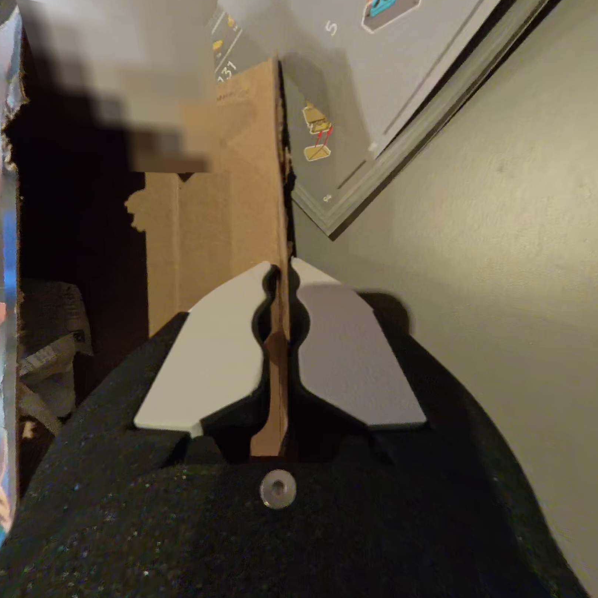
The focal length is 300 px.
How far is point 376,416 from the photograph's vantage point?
0.067 meters

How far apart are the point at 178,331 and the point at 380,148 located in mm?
108

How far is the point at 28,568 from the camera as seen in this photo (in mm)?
41

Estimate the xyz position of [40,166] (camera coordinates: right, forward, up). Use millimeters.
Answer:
(-188, 202, 97)

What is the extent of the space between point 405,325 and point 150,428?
0.104 meters

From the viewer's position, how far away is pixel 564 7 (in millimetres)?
102

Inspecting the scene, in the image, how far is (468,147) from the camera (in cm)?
11.7

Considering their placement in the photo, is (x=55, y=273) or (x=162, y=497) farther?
(x=55, y=273)

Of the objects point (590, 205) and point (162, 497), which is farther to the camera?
point (590, 205)

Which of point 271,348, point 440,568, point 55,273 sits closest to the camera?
point 440,568

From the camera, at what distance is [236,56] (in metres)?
0.149

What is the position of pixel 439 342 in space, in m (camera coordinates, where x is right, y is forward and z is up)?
(0.057, 0.127, -0.018)

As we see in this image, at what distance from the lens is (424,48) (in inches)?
4.35

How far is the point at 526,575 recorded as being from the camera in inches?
1.77

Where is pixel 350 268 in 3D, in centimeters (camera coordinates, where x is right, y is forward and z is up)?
(2.3, 13.9, 1.4)

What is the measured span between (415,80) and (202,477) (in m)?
0.145

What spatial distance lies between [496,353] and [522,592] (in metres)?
0.091

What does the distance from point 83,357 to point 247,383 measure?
210 mm

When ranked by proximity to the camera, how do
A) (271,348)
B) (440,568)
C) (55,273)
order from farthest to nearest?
(55,273) > (271,348) > (440,568)

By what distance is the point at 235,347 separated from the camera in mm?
83

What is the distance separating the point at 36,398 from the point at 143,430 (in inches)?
6.65

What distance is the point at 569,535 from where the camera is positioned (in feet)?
0.381
